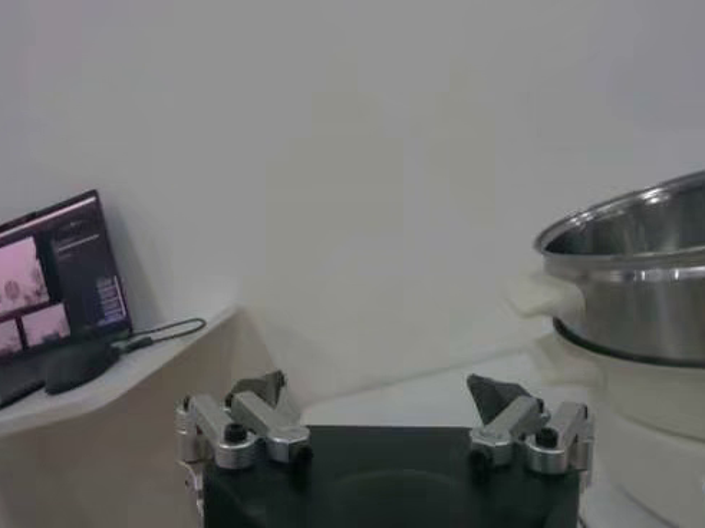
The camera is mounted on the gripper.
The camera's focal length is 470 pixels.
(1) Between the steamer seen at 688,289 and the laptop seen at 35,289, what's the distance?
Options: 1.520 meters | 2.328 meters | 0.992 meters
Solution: 0.992 meters
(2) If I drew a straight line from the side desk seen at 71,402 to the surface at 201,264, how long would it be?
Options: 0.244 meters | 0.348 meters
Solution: 0.348 meters
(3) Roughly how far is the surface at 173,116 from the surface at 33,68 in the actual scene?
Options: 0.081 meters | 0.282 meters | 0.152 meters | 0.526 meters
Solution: 0.282 meters
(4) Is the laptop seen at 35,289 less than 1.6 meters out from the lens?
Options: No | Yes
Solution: Yes
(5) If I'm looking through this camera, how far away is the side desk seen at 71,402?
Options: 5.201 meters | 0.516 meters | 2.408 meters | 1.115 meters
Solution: 0.516 meters
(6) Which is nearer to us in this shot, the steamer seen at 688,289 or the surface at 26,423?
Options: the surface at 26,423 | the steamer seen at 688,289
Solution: the steamer seen at 688,289
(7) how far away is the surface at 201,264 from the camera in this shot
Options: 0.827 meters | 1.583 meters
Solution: 0.827 meters
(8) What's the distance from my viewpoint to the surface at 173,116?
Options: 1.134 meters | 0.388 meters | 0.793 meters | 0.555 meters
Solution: 0.793 meters
